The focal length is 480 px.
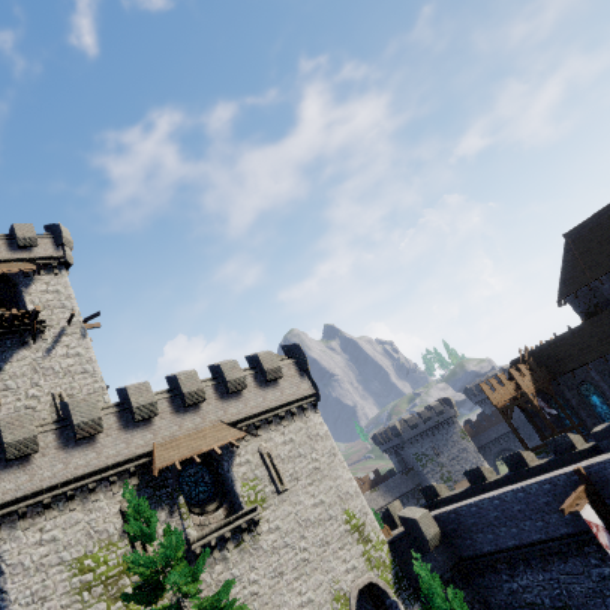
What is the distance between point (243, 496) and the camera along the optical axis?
25.2m

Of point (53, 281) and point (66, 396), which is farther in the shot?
point (53, 281)

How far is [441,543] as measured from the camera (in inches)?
1189

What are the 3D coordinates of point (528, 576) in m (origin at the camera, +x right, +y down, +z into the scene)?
(11.50, 14.42, 28.35)

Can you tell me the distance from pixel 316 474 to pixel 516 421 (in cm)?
6678

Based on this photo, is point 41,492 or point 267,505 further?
point 267,505

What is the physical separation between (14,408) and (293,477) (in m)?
16.4

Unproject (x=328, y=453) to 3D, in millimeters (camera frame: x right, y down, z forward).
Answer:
(1164, 9106, 30456)

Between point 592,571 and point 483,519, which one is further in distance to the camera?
point 483,519

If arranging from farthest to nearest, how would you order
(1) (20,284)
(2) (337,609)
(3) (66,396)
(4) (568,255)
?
(4) (568,255) → (1) (20,284) → (3) (66,396) → (2) (337,609)

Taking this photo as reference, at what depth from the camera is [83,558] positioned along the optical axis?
1934cm

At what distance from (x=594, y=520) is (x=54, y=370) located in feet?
93.6

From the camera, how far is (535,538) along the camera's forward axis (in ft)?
89.5

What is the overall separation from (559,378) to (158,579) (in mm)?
43228

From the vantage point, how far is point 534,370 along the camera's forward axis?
48.1 meters

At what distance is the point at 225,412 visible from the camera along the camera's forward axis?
88.5ft

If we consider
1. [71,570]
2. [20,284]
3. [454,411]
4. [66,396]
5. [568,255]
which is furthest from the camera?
[454,411]

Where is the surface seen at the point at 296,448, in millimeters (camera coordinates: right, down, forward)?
(-810, 8537, 29113)

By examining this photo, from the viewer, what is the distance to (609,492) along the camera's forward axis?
81.4 ft

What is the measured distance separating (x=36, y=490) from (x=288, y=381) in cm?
1597

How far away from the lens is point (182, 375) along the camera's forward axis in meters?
25.9

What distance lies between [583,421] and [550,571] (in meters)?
25.3

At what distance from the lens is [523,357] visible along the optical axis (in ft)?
175
